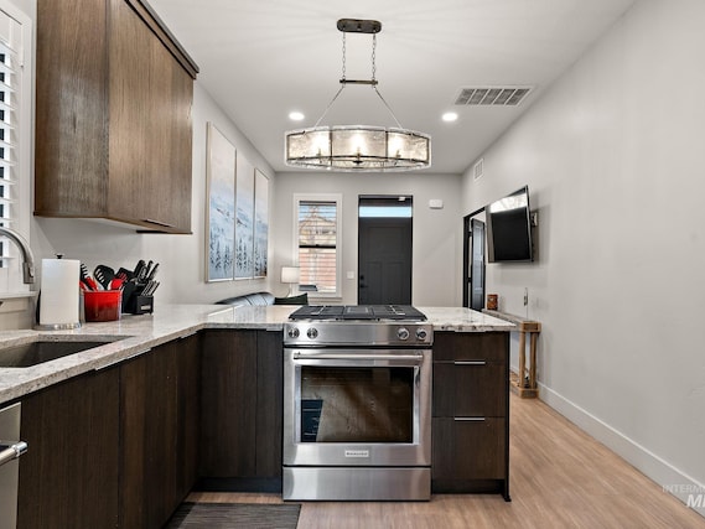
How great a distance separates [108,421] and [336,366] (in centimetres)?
108

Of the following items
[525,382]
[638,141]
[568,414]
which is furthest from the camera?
[525,382]

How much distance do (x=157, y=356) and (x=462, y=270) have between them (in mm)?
6108

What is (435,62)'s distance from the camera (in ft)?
11.9

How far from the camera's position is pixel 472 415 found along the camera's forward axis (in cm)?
235

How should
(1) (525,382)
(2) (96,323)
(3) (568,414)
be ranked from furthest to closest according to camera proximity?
(1) (525,382), (3) (568,414), (2) (96,323)

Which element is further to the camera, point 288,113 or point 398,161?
point 288,113

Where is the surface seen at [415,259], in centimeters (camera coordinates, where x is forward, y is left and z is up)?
(758, -102, 8)

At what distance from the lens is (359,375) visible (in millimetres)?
2318

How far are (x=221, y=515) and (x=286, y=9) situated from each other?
9.35 feet

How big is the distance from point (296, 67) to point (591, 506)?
138 inches

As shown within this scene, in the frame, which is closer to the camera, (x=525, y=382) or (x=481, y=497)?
(x=481, y=497)

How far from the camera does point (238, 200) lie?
520 centimetres

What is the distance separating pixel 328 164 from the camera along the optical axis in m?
3.25

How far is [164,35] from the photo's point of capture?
8.04 ft

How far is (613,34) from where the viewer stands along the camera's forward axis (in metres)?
3.03

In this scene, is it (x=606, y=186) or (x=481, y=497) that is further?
(x=606, y=186)

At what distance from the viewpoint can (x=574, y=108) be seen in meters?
3.63

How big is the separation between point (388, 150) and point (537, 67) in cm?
168

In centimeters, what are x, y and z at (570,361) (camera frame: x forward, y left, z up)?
(362, -168, -75)

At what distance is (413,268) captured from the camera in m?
7.58

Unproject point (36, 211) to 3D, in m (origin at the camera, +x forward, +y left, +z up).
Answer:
(1.95, 1.30, 0.22)

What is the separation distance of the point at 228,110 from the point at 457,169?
150 inches
